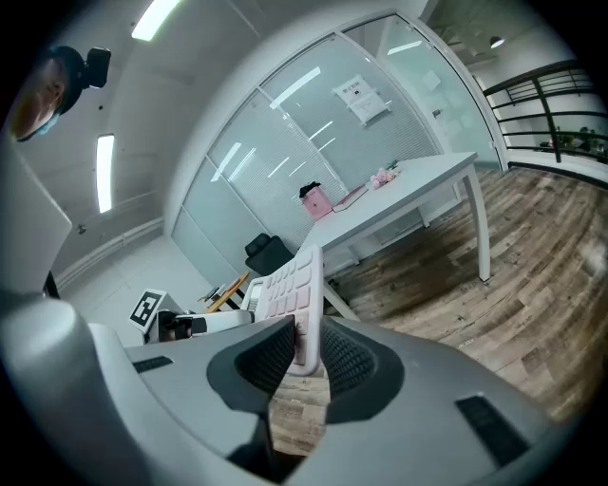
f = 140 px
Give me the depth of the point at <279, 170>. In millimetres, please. 1529 mm.
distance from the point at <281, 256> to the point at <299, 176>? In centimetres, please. 98.1 cm.
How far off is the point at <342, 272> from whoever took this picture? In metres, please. 1.821 m.
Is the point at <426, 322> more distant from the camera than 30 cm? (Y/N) Y.
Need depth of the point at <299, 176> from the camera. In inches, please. 59.7 in.
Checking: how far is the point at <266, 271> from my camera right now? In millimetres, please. 1660 mm.
